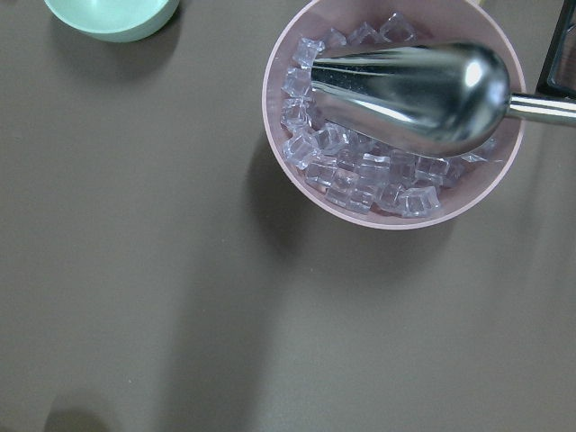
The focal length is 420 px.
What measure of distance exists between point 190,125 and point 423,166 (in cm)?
23.1

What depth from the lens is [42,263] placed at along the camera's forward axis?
412 mm

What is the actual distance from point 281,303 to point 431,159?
0.192 m

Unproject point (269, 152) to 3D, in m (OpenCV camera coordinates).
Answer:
(-0.020, -0.063, 0.421)

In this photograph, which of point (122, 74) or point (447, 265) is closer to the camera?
point (447, 265)

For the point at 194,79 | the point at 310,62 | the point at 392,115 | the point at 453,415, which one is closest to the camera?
the point at 392,115

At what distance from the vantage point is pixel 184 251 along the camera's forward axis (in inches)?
16.17

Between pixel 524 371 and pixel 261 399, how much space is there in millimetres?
250

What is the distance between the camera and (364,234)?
1.342 ft

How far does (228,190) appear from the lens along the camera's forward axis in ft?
1.364

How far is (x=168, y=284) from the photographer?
1.338 feet

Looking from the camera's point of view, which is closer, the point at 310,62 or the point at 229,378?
the point at 310,62

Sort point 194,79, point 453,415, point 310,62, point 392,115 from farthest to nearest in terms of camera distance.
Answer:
point 194,79, point 453,415, point 310,62, point 392,115

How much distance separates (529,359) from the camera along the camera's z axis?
1.289 feet

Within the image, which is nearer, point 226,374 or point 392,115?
point 392,115

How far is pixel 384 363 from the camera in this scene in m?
0.396

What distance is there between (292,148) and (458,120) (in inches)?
5.14

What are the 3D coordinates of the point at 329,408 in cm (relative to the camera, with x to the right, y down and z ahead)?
(3.8, 18.3, 39.3)

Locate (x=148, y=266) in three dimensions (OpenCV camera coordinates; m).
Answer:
(-0.138, 0.051, 0.410)

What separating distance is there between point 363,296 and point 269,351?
104mm

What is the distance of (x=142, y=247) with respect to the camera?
0.412m

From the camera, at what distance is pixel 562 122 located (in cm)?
29.8

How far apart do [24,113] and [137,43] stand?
13.7 cm
